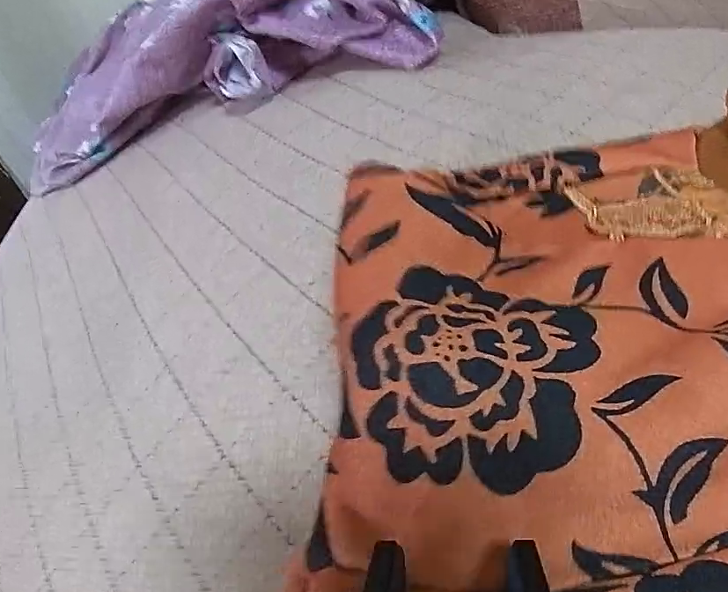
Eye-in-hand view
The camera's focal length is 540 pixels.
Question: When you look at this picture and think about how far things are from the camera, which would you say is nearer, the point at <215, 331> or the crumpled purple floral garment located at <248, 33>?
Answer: the point at <215, 331>

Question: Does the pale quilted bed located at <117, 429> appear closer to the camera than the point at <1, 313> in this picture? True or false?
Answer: true

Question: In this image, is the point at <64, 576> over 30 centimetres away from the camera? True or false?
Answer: false

